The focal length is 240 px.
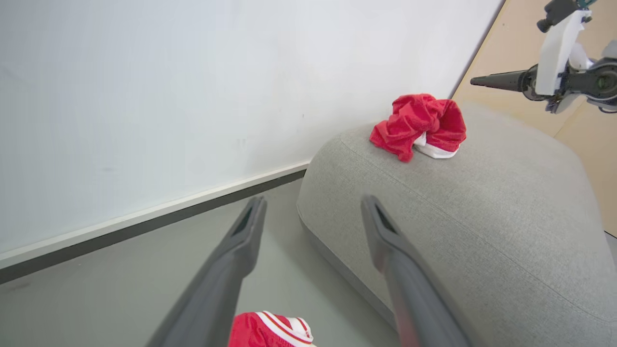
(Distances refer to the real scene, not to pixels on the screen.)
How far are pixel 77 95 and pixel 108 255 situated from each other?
358mm

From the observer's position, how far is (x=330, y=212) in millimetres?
504

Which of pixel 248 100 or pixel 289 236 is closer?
pixel 248 100

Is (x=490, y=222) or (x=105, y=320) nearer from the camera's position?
(x=490, y=222)

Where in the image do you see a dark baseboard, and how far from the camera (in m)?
[145,226], 0.572 m

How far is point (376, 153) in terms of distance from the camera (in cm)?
45.4

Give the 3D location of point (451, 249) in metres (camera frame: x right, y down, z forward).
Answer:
(0.220, 0.101, 0.356)

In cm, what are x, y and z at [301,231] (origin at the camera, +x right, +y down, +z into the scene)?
(-2.2, 14.5, 71.5)

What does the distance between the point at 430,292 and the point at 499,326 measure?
0.396 metres

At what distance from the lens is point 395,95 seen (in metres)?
1.029

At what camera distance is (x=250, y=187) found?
0.751 metres

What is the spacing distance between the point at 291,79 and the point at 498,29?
1259 millimetres

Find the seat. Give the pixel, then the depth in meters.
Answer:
[458,217], 0.364 meters

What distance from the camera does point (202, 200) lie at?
639 millimetres

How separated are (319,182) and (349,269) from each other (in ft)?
0.680

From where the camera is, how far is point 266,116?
2.083 feet

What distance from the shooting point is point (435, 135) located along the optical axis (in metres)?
0.433

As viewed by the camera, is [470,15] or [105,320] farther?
[470,15]

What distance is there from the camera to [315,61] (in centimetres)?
63.6
